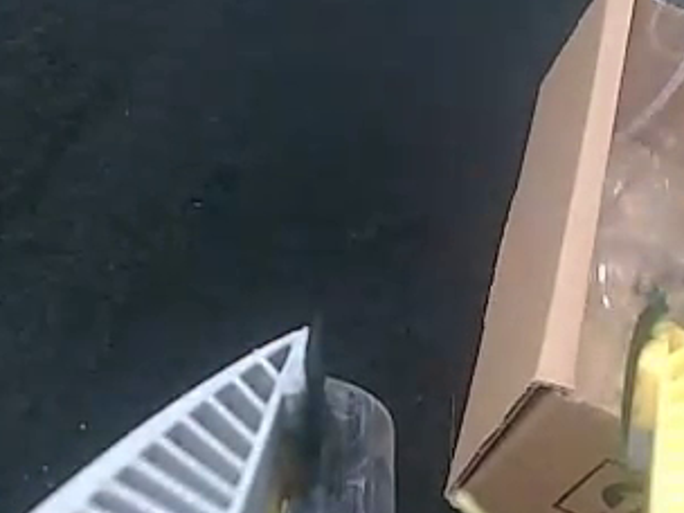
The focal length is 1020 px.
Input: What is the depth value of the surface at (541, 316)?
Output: The surface at (541, 316) sits about 20.5 cm away.
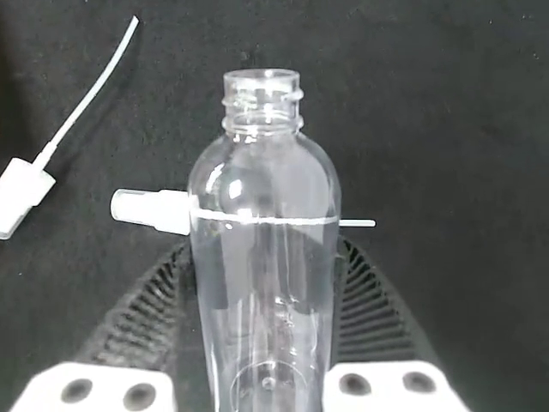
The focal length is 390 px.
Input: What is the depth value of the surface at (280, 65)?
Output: The surface at (280, 65) sits about 22.7 cm away.
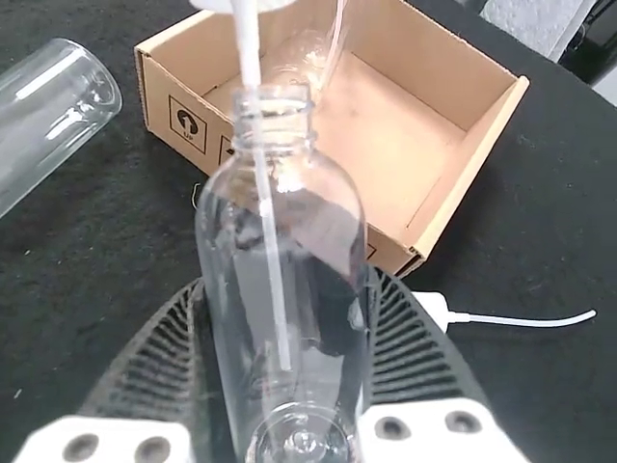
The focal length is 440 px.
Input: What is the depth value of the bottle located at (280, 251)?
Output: The bottle located at (280, 251) sits about 11.0 cm away.
